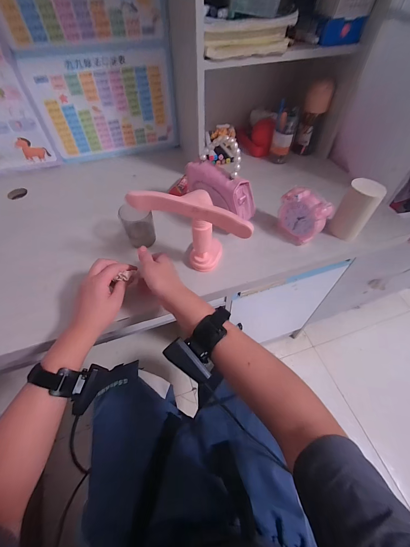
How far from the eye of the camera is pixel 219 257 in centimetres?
51.1

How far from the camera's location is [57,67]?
56.9cm

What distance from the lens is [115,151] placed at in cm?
73.7

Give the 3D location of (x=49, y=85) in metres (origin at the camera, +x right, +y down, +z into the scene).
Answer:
(-0.373, -0.450, 0.589)

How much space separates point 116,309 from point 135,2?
651 mm

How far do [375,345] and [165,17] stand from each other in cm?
168.0

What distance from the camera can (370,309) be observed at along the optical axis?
1.20 meters

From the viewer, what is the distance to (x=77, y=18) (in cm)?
52.0

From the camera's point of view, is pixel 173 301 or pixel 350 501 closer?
pixel 350 501

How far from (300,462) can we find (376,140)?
0.70 meters

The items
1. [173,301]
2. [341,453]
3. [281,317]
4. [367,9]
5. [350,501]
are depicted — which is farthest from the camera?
[281,317]

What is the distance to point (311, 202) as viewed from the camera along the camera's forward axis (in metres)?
0.48

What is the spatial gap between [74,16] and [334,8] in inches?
21.06

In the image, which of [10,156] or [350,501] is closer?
[350,501]

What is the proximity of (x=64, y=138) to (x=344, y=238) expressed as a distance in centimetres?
76.9

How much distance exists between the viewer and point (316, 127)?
71.3cm

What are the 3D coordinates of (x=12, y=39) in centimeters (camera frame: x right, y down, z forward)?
(-40.6, -49.3, 51.6)

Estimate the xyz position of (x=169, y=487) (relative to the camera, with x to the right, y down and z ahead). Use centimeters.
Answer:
(-6.4, 38.8, 44.5)

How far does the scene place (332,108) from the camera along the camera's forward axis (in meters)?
0.66

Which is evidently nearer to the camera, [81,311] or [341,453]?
[341,453]

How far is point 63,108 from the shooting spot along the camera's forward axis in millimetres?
631

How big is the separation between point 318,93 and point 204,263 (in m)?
0.58

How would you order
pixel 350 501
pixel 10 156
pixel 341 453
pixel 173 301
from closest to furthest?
pixel 350 501, pixel 341 453, pixel 173 301, pixel 10 156
